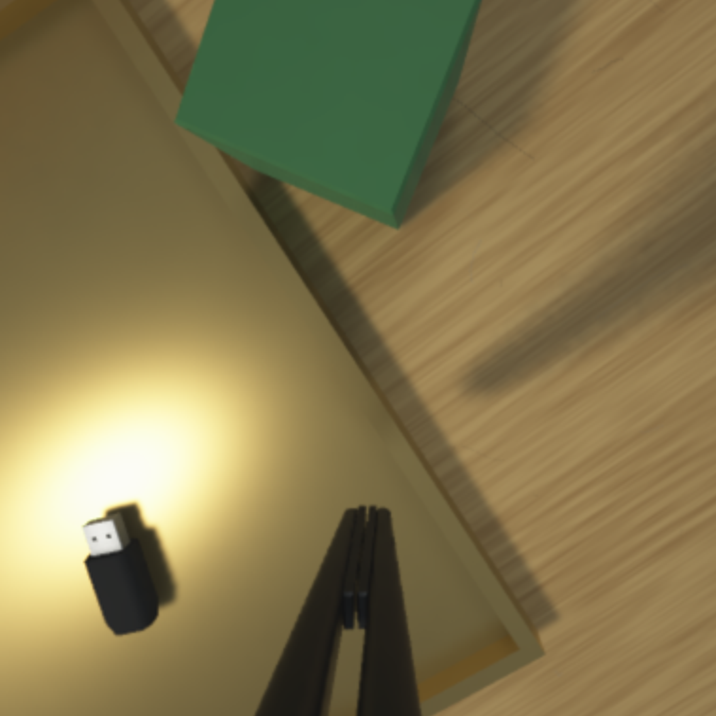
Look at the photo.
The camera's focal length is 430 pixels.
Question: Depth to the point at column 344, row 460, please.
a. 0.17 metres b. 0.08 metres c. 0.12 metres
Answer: a.

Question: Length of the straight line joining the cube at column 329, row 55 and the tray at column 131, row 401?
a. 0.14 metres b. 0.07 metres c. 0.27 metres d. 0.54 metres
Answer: a.

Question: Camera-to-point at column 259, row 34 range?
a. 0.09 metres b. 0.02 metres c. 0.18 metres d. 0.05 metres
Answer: a.

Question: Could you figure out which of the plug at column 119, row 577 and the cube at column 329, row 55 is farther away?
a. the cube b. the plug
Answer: b.

